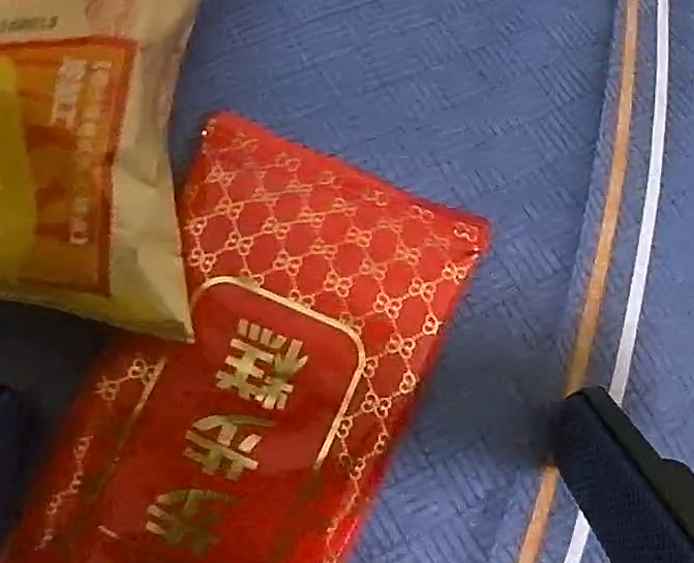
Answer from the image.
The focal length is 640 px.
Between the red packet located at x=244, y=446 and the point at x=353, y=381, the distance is 2.1 centimetres.
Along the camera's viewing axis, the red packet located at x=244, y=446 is 10.2 centimetres out.
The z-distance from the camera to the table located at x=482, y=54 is 13.5 centimetres.
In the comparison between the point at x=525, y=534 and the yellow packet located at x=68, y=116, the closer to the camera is the yellow packet located at x=68, y=116.
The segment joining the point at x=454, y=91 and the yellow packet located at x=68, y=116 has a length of 8.1 centimetres.
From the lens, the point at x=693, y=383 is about 11.9 centimetres away.
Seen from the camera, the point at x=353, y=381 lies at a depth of 10.8 centimetres.
